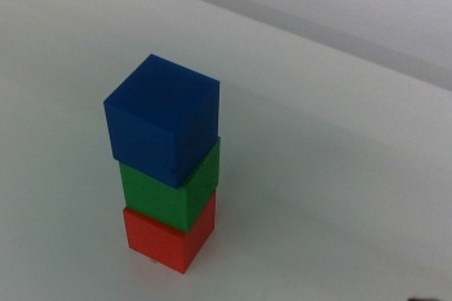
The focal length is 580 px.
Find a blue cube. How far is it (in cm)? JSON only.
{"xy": [164, 102], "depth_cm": 33.9}
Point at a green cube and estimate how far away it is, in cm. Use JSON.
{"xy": [167, 204], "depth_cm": 38.9}
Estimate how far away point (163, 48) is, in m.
0.593
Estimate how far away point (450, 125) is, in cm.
51.7
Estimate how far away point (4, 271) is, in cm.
44.9
